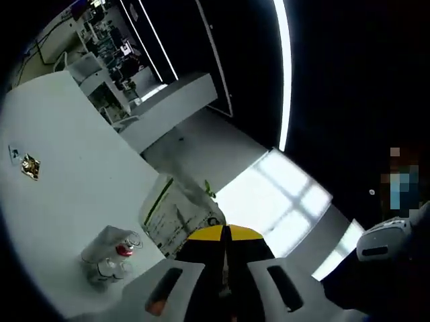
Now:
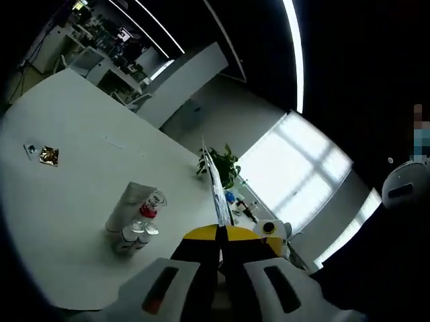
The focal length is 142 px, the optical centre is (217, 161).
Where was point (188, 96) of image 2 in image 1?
[174, 125]
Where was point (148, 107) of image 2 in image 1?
[133, 129]
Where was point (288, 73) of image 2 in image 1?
[274, 111]
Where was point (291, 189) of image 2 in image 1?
[269, 225]
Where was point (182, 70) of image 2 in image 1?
[173, 96]
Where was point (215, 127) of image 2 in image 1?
[196, 158]
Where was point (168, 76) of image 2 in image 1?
[159, 101]
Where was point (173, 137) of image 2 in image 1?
[154, 164]
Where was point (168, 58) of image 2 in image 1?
[161, 82]
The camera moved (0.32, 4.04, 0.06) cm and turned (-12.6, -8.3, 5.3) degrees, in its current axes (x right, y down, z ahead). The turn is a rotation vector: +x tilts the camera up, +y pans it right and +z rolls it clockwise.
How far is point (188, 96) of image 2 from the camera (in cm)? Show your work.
In image 1: (174, 125)
Lens distortion: too large to triangulate
Depth ≈ 293.0 cm
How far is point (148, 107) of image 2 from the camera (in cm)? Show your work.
In image 1: (133, 129)
Lens distortion: too large to triangulate
Depth ≈ 256.3 cm
